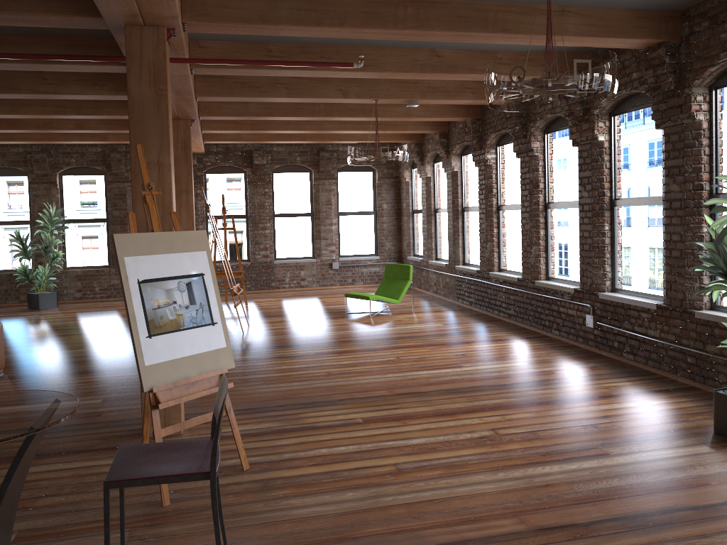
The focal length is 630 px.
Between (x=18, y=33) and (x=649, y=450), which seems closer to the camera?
(x=649, y=450)

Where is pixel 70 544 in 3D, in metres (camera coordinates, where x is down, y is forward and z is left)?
(1.53, 3.20, 1.49)

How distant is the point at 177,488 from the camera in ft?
12.6

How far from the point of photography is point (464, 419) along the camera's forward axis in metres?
4.98

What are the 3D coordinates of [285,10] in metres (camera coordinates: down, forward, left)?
(-1.80, 4.87, 0.61)

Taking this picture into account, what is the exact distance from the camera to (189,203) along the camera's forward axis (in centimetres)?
900

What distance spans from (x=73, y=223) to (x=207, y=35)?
8779mm

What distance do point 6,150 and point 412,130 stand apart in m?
8.27

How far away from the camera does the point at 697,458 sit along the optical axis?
4.08 metres

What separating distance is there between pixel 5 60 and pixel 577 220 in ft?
21.1

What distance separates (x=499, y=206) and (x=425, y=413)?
540 centimetres

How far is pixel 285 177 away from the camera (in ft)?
46.9

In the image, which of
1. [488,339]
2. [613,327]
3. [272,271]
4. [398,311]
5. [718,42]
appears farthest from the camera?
[272,271]

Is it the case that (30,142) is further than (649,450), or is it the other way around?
(30,142)

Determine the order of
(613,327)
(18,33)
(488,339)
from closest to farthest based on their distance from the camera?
(18,33) → (613,327) → (488,339)

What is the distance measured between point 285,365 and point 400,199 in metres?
8.20

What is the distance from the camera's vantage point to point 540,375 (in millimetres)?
6228

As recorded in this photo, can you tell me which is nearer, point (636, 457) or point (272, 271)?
point (636, 457)

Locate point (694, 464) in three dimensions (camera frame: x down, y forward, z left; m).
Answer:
(1.40, 3.98, -2.09)

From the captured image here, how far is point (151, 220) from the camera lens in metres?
4.02

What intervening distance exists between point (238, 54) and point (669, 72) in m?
4.04

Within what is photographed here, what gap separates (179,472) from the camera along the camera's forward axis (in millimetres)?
2293

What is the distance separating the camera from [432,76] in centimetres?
685
